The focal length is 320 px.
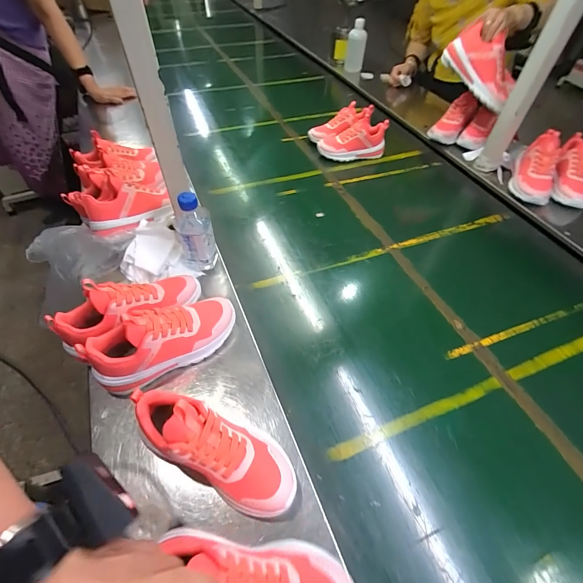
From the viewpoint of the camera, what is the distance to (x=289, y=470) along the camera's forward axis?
1.329 feet

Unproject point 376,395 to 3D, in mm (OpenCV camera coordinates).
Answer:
(142, 173, 533)

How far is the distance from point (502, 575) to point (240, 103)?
1381mm

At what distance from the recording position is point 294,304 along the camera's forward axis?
650mm

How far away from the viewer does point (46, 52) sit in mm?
1114

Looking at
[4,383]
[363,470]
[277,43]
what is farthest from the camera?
[277,43]

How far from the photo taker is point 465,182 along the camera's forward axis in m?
1.077

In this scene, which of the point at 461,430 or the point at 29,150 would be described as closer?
the point at 461,430

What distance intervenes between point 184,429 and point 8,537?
164 mm

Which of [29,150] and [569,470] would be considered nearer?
[569,470]

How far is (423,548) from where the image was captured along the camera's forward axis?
1.353ft

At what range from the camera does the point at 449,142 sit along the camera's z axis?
3.274 ft

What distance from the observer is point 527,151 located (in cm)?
84.5

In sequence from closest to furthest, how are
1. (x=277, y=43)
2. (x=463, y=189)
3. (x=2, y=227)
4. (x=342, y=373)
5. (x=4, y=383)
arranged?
(x=342, y=373) → (x=463, y=189) → (x=4, y=383) → (x=277, y=43) → (x=2, y=227)

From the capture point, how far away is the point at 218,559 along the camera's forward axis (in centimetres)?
30.0

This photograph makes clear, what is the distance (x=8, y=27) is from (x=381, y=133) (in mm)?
1223

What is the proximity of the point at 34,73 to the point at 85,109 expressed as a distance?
0.207 m

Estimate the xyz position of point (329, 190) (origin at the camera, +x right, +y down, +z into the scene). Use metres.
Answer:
(0.105, -0.278, 0.883)

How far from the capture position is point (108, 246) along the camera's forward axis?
62.3cm

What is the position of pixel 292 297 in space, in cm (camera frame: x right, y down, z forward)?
(0.1, 1.3, 65.8)

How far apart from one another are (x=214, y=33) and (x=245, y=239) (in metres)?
1.636

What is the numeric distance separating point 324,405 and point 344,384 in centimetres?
4.8

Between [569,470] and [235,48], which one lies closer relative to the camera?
[569,470]
